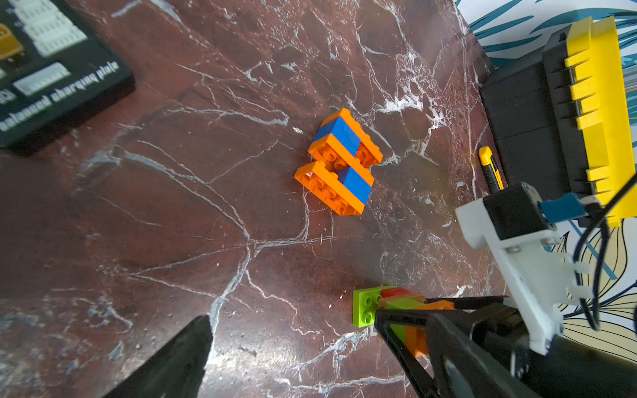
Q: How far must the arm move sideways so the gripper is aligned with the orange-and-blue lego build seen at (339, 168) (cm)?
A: Roughly 2.1 centimeters to the right.
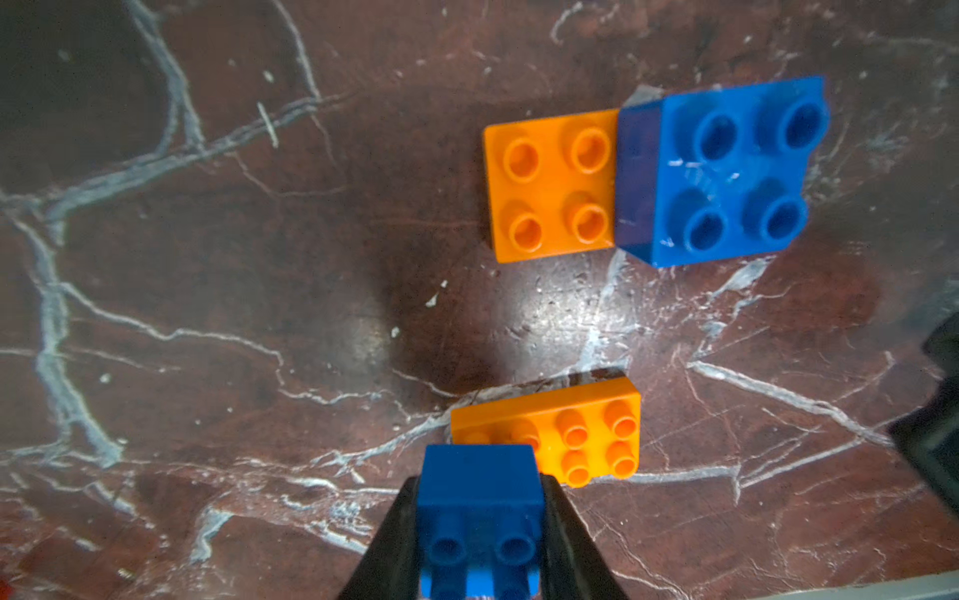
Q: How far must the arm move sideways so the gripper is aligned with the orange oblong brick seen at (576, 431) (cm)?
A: Roughly 3.2 centimeters to the right.
